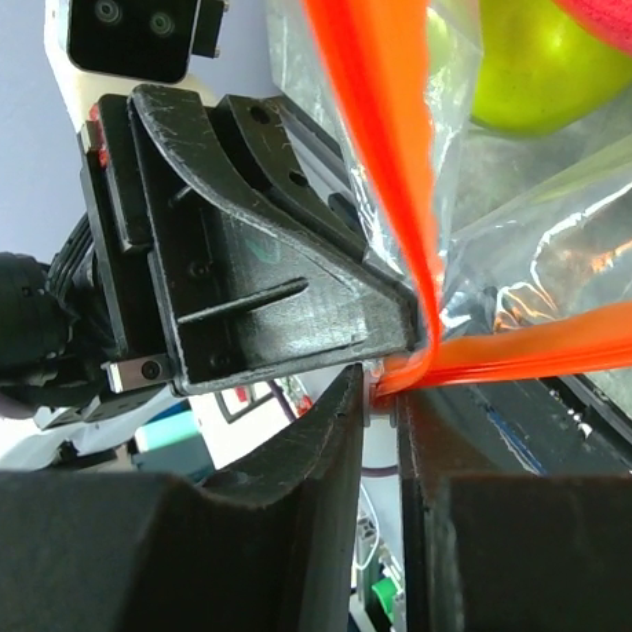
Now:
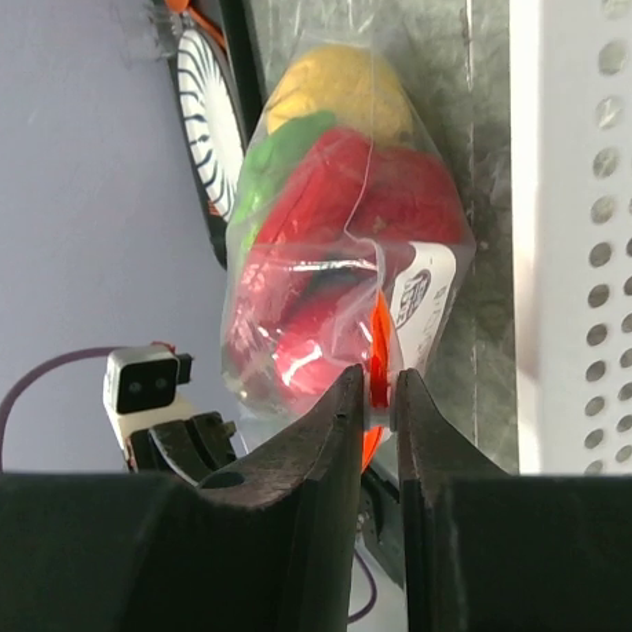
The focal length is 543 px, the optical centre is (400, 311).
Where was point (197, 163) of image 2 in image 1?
out of view
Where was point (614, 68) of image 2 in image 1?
out of view
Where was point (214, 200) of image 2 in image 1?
out of view
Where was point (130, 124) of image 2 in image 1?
out of view
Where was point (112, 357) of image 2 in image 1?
out of view
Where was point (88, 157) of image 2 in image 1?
out of view
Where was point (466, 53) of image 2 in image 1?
out of view
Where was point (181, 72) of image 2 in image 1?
out of view
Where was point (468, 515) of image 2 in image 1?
on the gripper
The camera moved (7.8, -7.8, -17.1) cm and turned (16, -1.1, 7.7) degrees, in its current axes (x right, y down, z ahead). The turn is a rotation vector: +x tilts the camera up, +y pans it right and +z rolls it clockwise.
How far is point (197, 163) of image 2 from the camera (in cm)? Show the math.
Match in image 1: out of view, so can't triangulate
Estimated depth ≈ 66.0 cm
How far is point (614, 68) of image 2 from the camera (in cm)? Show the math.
Match in image 1: out of view, so can't triangulate
Estimated depth ≈ 12.1 cm
